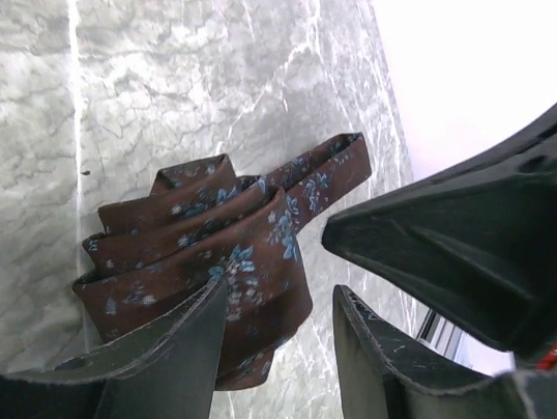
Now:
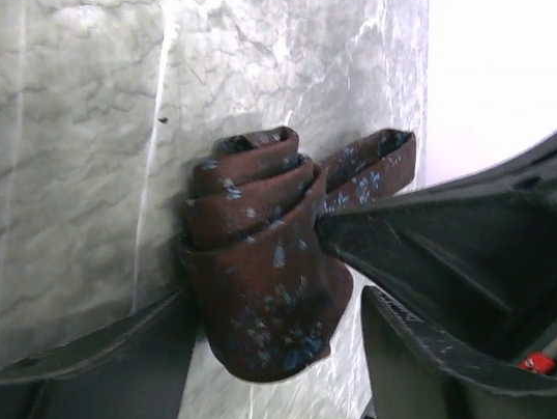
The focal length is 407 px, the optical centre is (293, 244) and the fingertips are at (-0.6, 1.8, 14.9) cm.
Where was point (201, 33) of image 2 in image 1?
[110, 99]
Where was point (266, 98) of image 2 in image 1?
[190, 136]
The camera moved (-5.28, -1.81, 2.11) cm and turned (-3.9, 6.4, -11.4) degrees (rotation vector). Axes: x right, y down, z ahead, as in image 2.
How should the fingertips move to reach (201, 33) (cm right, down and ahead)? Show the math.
Same point in image 1: (110, 99)
Lens distortion: small
Without the rotation = (110, 99) rotated by (3.9, -6.4, 11.4) degrees = (85, 16)
Disparity in x = 85 - 201 = -116 px
Pixels from centre = 85 - 293 = -208 px
Depth = (focal length * move right - pixels from centre * move ahead) / disparity = (407 * (-5.28) - (-208) * 2.11) / (-116) = (-2148.96 - (-438.88)) / (-116) = -1710.08 / (-116) = 14.7 cm
Right of the camera = (x - centre x) * depth / focal length = (201 - 293) * 14.7 / 407 = -3.3 cm
Down from the camera = (y - centre y) * depth / focal length = (33 - 244) * 14.7 / 407 = -7.6 cm
Offset = (right, down, depth) - fingertips = (-3.3, -7.6, 14.7) - (-0.6, 1.8, 14.9) = (-2.7, -9.4, -0.2) cm
Would closing now pinch that exact spot? no
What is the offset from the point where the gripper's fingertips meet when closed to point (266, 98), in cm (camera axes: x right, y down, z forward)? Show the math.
Same point in image 1: (190, 136)
Lens distortion: small
Without the rotation = (190, 136) rotated by (3.9, -6.4, 11.4) degrees = (165, 78)
Disparity in x = 165 - 266 = -101 px
Pixels from centre = 165 - 293 = -128 px
Depth = (focal length * move right - pixels from centre * move ahead) / disparity = (407 * (-5.28) - (-128) * 2.11) / (-101) = (-2148.96 - (-270.08)) / (-101) = -1878.88 / (-101) = 18.6 cm
Right of the camera = (x - centre x) * depth / focal length = (266 - 293) * 18.6 / 407 = -1.2 cm
Down from the camera = (y - centre y) * depth / focal length = (98 - 244) * 18.6 / 407 = -6.7 cm
Offset = (right, down, depth) - fingertips = (-1.2, -6.7, 18.6) - (-0.6, 1.8, 14.9) = (-0.6, -8.5, 3.7) cm
Would closing now pinch that exact spot? no
